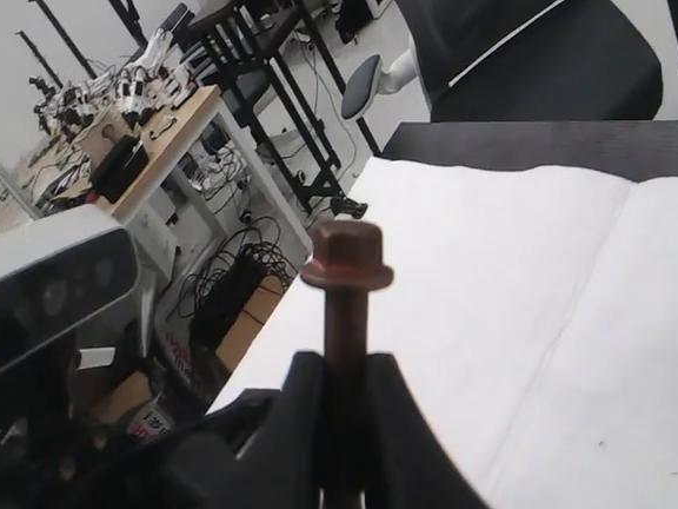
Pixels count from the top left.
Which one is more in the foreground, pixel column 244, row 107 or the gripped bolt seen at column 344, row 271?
The gripped bolt seen at column 344, row 271.
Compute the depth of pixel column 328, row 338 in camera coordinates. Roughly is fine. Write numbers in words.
Eleven centimetres.
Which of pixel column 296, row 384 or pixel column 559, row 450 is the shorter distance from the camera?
Pixel column 296, row 384.
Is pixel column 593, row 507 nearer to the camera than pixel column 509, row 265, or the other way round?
Pixel column 593, row 507.
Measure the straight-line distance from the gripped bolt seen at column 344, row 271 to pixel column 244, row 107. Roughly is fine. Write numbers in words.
Two hundred thirty-four centimetres.
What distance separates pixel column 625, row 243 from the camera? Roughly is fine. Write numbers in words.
Forty-four centimetres.
